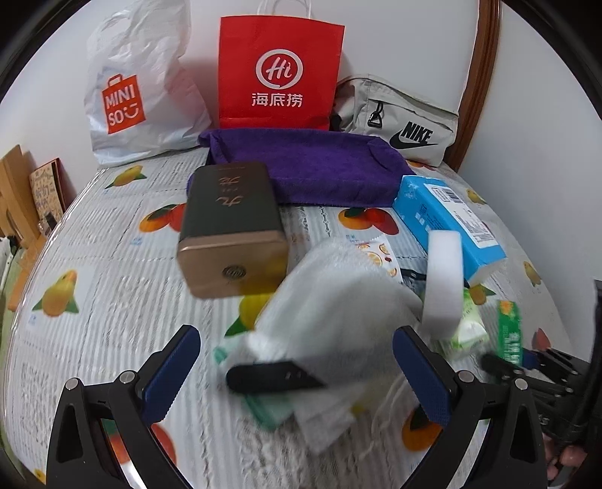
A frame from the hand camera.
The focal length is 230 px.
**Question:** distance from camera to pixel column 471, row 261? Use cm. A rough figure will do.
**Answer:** 19 centimeters.

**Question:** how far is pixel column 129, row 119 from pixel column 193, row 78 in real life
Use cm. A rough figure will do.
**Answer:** 21 centimeters.

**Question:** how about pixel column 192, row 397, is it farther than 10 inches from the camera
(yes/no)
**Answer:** No.

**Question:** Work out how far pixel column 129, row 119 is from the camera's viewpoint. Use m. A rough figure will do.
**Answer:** 0.25 meters.

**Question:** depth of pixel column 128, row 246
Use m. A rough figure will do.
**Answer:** 0.21 meters.

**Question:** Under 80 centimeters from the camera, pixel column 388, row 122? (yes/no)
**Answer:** Yes.

